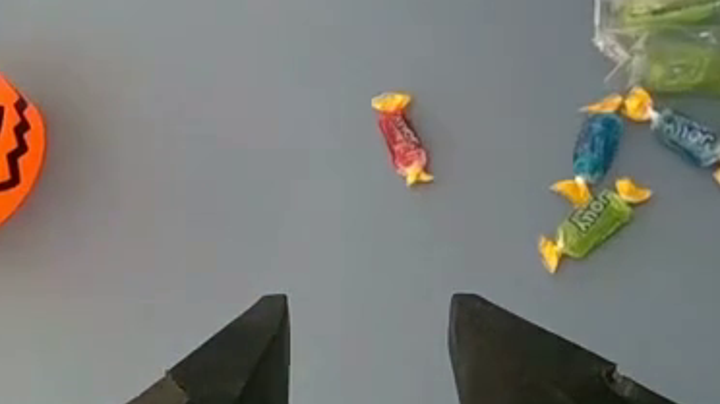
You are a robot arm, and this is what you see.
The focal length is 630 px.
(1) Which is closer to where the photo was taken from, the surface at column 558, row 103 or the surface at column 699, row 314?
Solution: the surface at column 699, row 314
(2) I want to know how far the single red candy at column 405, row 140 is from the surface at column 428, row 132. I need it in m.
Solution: 0.015 metres
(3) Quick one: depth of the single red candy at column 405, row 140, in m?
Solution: 0.318 metres
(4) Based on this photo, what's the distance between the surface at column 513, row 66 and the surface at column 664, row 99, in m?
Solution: 0.071 metres
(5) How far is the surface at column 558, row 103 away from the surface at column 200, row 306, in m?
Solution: 0.208 metres
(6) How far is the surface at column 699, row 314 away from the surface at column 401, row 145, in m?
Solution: 0.149 metres
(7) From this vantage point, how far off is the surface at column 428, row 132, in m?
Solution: 0.326 metres
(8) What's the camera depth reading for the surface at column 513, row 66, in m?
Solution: 0.326 metres
